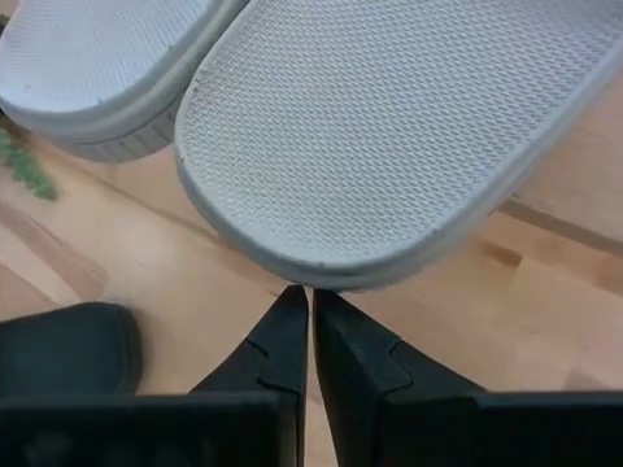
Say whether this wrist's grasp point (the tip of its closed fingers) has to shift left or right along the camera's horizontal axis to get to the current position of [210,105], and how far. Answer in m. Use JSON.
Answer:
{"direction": "left", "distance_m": 0.028}

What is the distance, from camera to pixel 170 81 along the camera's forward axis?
4.45 inches

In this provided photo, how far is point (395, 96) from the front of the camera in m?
0.10

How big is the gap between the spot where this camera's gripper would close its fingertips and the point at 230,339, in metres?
0.18

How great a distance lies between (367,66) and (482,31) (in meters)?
0.03

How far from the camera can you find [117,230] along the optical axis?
31.1 cm

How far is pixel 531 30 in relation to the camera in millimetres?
96

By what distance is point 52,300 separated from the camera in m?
0.31

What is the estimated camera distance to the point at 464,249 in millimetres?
256

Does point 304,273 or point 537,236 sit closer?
point 304,273

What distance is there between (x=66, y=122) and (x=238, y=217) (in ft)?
0.20

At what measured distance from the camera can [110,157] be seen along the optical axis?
0.13 m

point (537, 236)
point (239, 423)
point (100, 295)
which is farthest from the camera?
point (100, 295)

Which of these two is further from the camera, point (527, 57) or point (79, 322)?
point (79, 322)

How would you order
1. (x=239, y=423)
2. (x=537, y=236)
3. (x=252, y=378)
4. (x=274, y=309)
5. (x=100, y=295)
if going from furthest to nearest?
(x=100, y=295)
(x=537, y=236)
(x=274, y=309)
(x=252, y=378)
(x=239, y=423)

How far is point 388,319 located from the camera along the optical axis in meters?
0.26

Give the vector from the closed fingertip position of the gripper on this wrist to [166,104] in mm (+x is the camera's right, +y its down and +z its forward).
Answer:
(-43, -55, 7)

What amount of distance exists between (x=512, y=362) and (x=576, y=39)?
0.19 m

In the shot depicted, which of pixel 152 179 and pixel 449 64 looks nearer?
pixel 449 64

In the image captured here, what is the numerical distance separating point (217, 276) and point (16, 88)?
185 mm

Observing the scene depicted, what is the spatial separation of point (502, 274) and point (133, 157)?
0.683 ft

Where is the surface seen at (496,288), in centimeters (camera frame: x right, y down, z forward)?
(10.4, 3.1, 24.7)

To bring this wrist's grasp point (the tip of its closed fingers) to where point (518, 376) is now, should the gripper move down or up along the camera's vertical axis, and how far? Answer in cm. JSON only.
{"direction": "down", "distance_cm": 5.9}

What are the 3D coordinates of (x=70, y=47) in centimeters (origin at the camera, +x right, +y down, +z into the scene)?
(-7.2, -5.6, 12.0)

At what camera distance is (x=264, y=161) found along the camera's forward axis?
0.10 m

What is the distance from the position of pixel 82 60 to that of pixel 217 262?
0.18m

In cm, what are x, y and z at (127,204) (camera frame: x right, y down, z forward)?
(-14.1, -2.2, 31.4)
